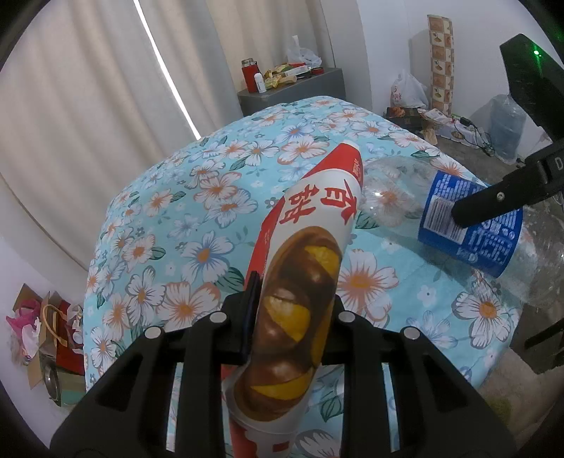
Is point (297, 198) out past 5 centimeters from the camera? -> yes
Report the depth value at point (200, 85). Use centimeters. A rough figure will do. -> about 84 centimeters
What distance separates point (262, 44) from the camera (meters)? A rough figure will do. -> about 0.95 meters
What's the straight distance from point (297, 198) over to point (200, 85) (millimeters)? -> about 1082 millimeters
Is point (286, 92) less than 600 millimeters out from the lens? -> no
